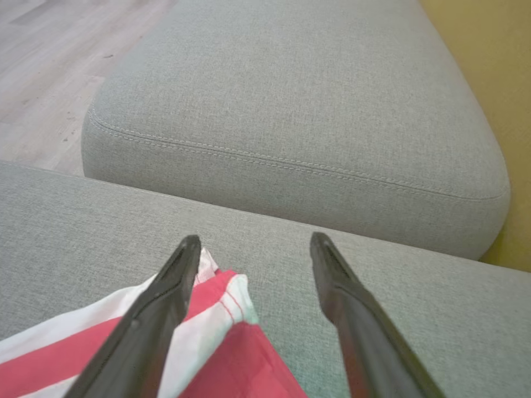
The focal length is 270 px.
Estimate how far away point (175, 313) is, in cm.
7.9
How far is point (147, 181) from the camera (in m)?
0.328
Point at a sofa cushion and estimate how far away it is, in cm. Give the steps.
Position in the image: (285, 109)
Edges: (121, 61), (495, 140)
Size in pixels = sqrt((495 - 121)**2 + (140 - 61)**2) = 382 px
True size ~ 49.2 cm
Depth = focal length * true size / size in pixels = 270 * 49.2 / 382 = 34.8 cm
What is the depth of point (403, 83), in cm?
35.7
